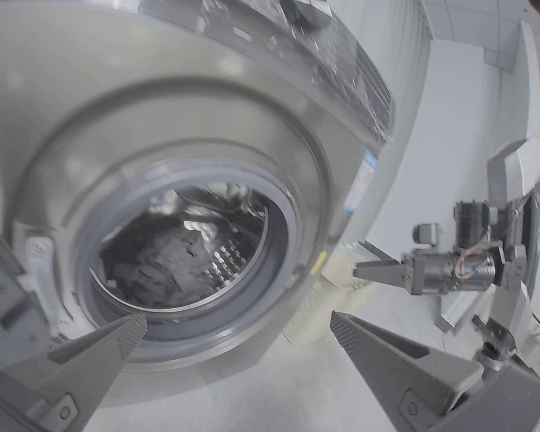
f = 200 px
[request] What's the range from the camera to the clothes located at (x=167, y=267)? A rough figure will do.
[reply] Roughly 39 cm from the viewpoint.
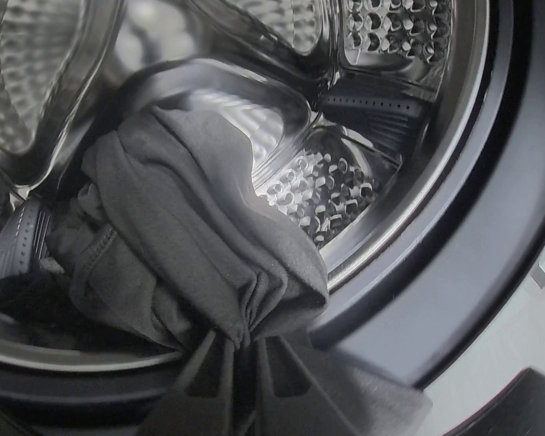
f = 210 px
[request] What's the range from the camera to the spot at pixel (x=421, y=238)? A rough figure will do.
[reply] Roughly 11 cm from the viewpoint.
